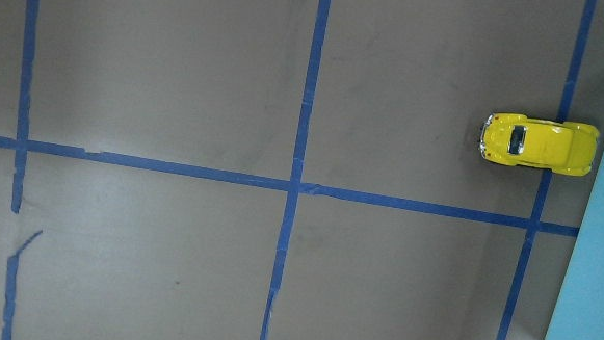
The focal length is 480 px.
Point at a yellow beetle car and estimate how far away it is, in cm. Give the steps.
Position in the image: (513, 139)
Endpoints: (481, 134), (594, 152)
Span in pixels = sqrt((594 - 481)^2 + (152 - 134)^2) = 114 px
True span ≈ 10.3 cm
Depth = focal length * true span / span in pixels = 480 * 10.3 / 114 = 43.4 cm
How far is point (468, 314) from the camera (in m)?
0.491
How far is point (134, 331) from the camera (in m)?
0.473
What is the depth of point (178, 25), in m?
0.418
